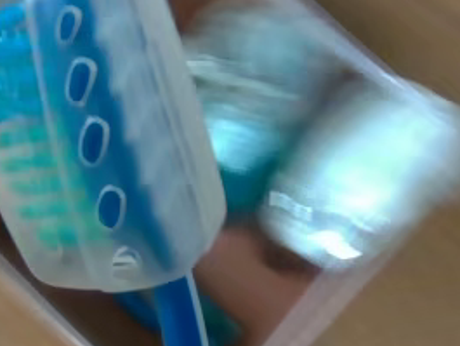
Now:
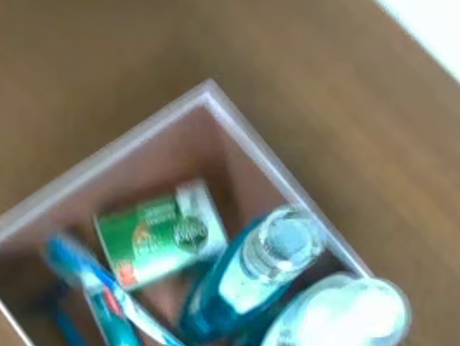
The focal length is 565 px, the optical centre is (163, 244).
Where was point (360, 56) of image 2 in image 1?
out of view
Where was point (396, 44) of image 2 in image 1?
out of view
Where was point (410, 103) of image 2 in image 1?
out of view
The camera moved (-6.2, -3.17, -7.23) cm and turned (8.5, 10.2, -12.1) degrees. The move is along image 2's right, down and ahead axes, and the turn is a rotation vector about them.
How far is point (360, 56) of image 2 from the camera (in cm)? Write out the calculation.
Same point in image 1: out of view, so can't triangulate
Depth by eye ≈ 52.2 cm
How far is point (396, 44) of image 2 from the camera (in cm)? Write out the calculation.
Same point in image 1: out of view, so can't triangulate
Depth by eye ≈ 53.1 cm
